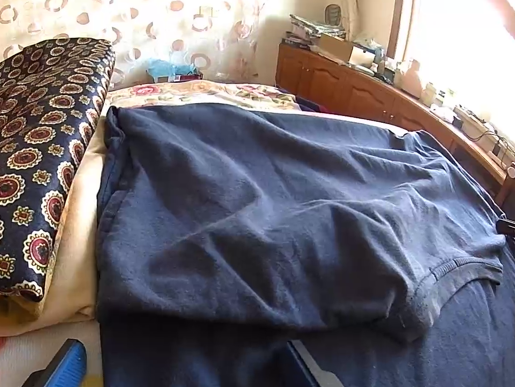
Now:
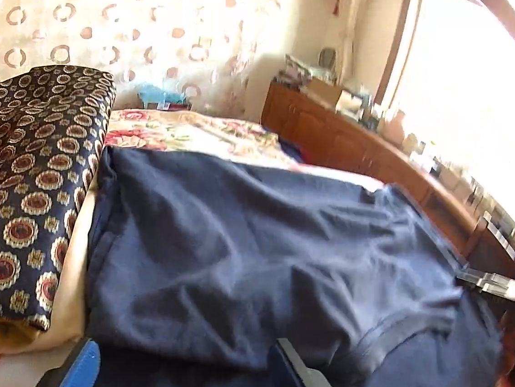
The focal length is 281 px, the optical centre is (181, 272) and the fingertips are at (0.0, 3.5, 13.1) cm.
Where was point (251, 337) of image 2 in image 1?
[294, 289]
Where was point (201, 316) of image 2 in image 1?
[230, 268]
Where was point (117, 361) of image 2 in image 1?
[133, 329]
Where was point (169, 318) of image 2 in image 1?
[192, 273]
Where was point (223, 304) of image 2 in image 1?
[256, 251]
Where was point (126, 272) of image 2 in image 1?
[139, 227]
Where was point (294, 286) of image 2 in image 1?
[336, 227]
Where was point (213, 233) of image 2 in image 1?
[237, 179]
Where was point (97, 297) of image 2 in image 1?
[106, 258]
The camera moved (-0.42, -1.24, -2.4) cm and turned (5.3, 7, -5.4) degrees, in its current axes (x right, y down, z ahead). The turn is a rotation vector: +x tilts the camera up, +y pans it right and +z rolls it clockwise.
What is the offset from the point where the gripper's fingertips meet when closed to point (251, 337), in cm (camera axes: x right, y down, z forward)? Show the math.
In image 1: (294, 289)
Lens distortion: too large to triangulate
Estimated depth ≈ 14.6 cm
Right of the camera ≈ 3.8 cm
Down from the camera ≈ 3.5 cm
Offset = (right, down, depth) - fingertips = (3.8, 3.5, 14.6) - (0.0, 3.5, 13.1) = (3.8, 0.0, 1.5) cm
Between the fingers? maybe
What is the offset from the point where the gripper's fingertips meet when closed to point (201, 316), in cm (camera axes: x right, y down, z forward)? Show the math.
In image 1: (230, 268)
Lens distortion: small
Without the rotation = (230, 268) rotated by (-5.3, -7, 5.4) degrees = (194, 297)
Shift in y = 297 - 316 = -19 px
Pixels from centre = 297 - 272 = 25 px
Depth = (focal length × move down - pixels from centre × move ahead) / shift = (281 × (-1.24) - 25 × (-2.4)) / (-19) = (-348.44 - (-60)) / (-19) = -288.44 / (-19) = 15.2 cm
Right of the camera = (x - centre x) × depth / focal length = (201 - 181) × 15.2 / 281 = 1.1 cm
Down from the camera = (y - centre y) × depth / focal length = (316 - 272) × 15.2 / 281 = 2.4 cm
Offset = (right, down, depth) - fingertips = (1.1, 2.4, 15.2) - (0.0, 3.5, 13.1) = (1.1, -1.1, 2.1) cm
Between the fingers? no
